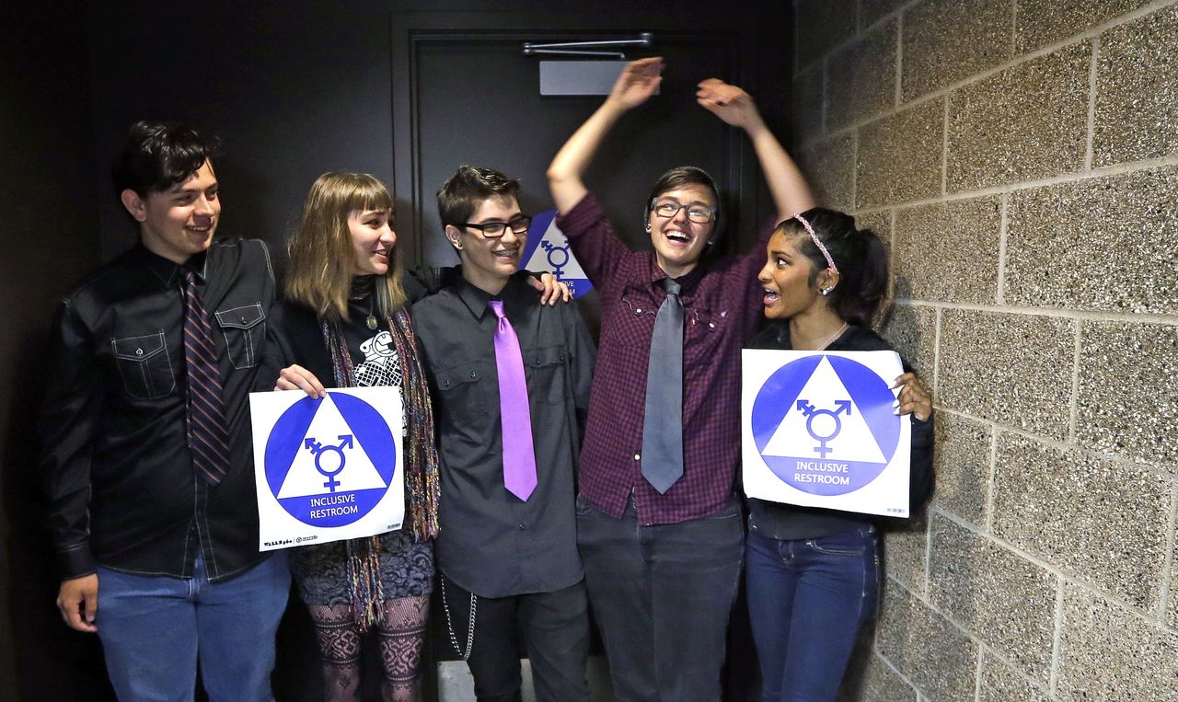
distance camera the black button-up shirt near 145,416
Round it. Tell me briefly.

Around 1.6 metres.

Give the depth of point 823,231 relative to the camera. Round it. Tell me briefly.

Roughly 1.6 metres from the viewpoint.

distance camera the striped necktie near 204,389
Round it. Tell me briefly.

1.6 metres or so.

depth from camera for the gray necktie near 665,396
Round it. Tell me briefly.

The camera is 1.7 metres from the gray necktie near 665,396.

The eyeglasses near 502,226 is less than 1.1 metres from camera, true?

No

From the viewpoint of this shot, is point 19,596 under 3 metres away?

Yes

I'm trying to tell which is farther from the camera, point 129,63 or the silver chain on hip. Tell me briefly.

Point 129,63 is the farther one.

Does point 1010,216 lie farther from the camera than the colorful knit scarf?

No

